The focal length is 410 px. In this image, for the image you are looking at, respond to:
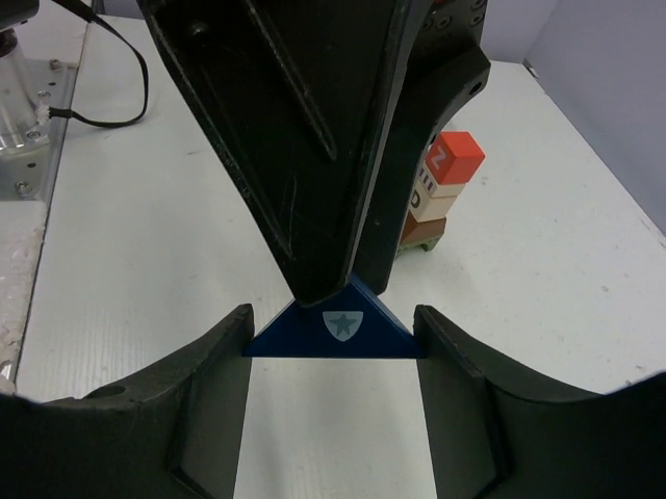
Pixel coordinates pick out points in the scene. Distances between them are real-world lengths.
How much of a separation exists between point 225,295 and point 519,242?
0.33 metres

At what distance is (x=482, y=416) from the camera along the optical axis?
0.08 m

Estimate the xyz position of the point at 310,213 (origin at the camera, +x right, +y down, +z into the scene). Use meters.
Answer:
(-0.008, -0.010, 0.102)

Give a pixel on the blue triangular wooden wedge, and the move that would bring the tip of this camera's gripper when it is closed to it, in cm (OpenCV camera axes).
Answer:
(335, 329), offset (0.0, 0.4, -2.6)

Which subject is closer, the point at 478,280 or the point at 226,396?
the point at 226,396

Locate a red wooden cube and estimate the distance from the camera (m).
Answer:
[458,156], 0.307 m

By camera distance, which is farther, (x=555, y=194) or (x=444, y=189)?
(x=555, y=194)

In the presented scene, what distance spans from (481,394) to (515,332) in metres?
0.34

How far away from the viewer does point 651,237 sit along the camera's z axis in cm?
53.1

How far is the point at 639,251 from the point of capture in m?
0.51

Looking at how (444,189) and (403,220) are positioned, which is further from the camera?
(444,189)

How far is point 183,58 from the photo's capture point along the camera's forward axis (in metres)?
0.09

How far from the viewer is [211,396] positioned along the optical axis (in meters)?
0.09

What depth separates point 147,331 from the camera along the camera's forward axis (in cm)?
29.8

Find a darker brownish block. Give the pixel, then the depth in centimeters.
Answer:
(423, 232), 37.4 centimeters

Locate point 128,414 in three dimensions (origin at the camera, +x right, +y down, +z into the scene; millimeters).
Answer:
(-30, 22, 56)

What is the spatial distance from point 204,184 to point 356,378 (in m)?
0.23

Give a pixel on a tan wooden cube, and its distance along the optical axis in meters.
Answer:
[435, 203], 0.346 meters

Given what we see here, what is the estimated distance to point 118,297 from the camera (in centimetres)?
30.8

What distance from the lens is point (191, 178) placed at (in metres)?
0.40

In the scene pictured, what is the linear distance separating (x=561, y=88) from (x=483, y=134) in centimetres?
24.5
